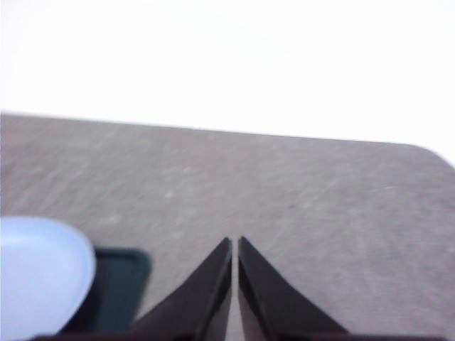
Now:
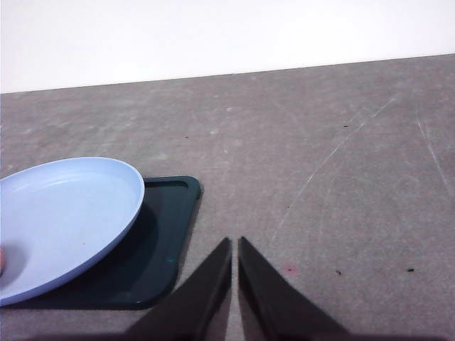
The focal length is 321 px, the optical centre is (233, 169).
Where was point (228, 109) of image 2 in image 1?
[184, 170]
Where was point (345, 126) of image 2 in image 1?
[291, 207]
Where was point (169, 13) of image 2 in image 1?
[137, 63]
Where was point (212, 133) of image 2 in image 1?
[167, 196]
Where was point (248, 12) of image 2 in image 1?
[214, 77]
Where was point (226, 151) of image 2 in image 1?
[179, 221]
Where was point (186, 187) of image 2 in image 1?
[135, 263]
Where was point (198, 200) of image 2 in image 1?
[147, 279]
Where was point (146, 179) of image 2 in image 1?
[94, 247]
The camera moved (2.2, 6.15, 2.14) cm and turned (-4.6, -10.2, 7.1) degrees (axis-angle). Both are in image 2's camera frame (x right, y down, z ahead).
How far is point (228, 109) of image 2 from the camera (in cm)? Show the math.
In image 1: (184, 170)
Lens distortion: small
With the camera's turn undone = (184, 170) rotated by (4.6, 10.2, -7.1) degrees = (240, 147)
Parallax in y = 147 - 109 = 38 px
Pixels from centre = 147 - 169 = -22 px
Depth = (focal length × move down - pixels from centre × move ahead) / parallax = (321 × 6.15 - (-22) × 2.14) / 38 = (1974.15 - (-47.08)) / 38 = 2021.23 / 38 = 53.2 cm
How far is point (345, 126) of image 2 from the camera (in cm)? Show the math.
In image 1: (291, 207)
Lens distortion: small
With the camera's turn undone = (291, 207) rotated by (4.6, 10.2, -7.1) degrees = (355, 171)
Parallax in y = 171 - 126 = 45 px
Pixels from centre = 171 - 169 = 2 px
Depth = (focal length × move down - pixels from centre × move ahead) / parallax = (321 × 6.15 - 2 × 2.14) / 45 = (1974.15 - 4.28) / 45 = 1969.87 / 45 = 43.8 cm
